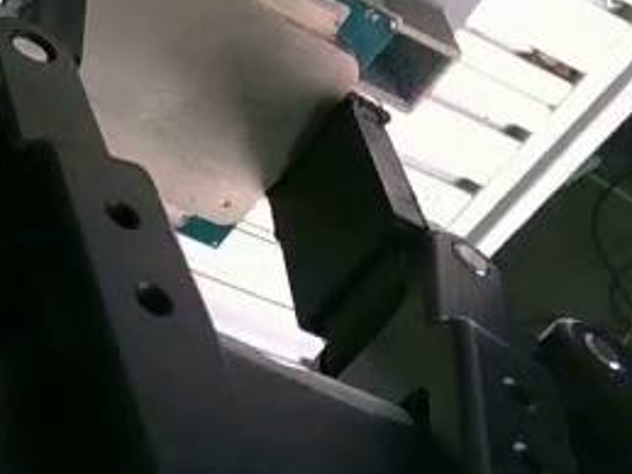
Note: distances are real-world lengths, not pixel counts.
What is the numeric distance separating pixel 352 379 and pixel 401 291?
0.013 meters

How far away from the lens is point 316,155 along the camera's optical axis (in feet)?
0.492

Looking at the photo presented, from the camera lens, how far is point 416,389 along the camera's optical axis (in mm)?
104

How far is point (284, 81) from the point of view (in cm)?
14.3

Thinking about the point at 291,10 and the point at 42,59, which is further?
the point at 291,10

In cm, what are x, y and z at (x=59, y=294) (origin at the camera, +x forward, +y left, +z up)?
(7.7, 2.1, -0.5)

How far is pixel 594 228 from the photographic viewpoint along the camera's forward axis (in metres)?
1.762

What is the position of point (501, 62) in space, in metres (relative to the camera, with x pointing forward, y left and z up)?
(0.488, -0.089, 0.086)

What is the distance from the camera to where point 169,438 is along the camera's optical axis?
67 millimetres

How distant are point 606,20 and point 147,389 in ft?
1.484

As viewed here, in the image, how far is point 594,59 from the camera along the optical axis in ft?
1.623

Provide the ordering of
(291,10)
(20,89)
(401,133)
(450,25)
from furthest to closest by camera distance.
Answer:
(401,133), (450,25), (291,10), (20,89)

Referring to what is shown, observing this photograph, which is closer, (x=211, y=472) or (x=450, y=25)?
(x=211, y=472)

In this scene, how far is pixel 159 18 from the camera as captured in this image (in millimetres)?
132

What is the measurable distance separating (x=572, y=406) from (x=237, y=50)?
6.3cm

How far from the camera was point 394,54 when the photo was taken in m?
0.458

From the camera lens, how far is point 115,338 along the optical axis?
0.234 ft

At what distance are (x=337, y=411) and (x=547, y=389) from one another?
2.4cm

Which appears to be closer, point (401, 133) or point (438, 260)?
point (438, 260)

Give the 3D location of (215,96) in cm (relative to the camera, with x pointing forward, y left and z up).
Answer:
(14.3, 1.5, 2.1)

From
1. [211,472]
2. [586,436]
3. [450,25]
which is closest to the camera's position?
[211,472]

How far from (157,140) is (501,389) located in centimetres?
6.9
